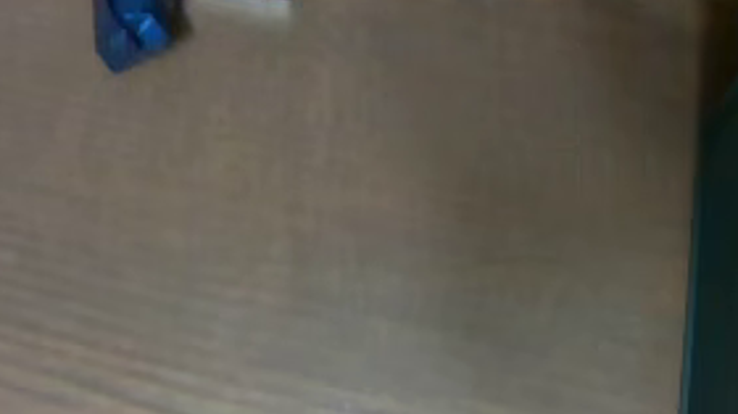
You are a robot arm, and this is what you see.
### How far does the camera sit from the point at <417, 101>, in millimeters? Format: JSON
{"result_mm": 344}

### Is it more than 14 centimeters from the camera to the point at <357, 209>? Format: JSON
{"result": true}

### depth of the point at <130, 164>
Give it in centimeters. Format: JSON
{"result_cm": 34.8}

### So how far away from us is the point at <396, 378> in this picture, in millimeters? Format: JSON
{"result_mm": 319}

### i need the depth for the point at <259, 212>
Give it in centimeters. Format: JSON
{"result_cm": 33.9}

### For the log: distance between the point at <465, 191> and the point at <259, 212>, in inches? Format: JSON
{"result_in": 3.0}

